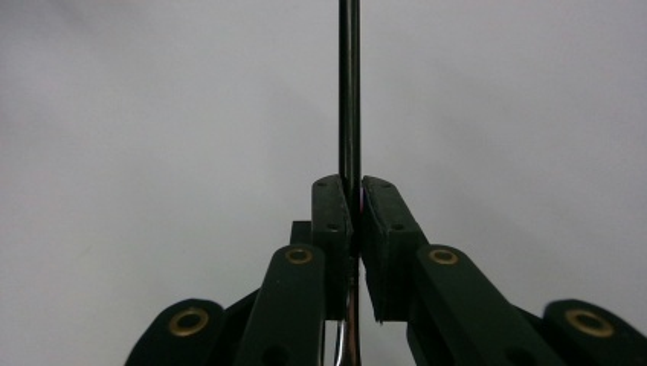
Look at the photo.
Which of these two is further from the camera: the pen at (348, 92), the surface at (620, 256)?
Answer:
surface at (620, 256)
distance from camera to the surface at (214, 122) (cm)? Just the number.
Answer:
19.6
30 centimetres — is the surface at (499, 218) closer than that to the camera? Return a boolean.
Answer:
True
Tell me which of the surface at (478, 90) and the surface at (412, 275) is more distant from the lens.
Answer:
surface at (478, 90)
